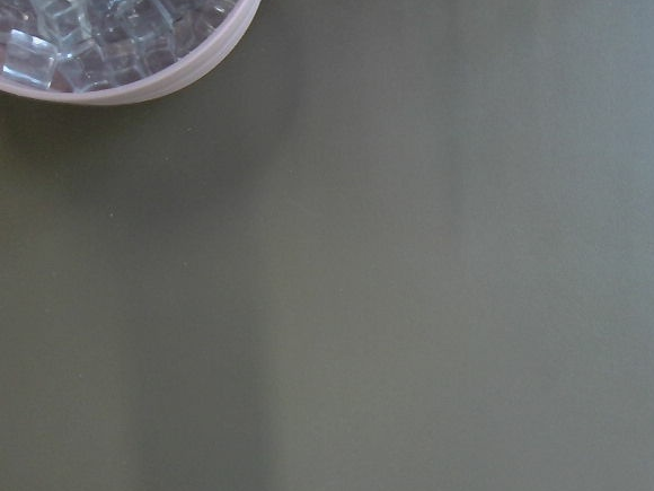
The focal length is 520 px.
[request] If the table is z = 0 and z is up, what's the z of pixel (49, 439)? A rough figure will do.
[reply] Its height is 0 centimeters.
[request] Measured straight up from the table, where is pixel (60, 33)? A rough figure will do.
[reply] It's 5 centimeters up.
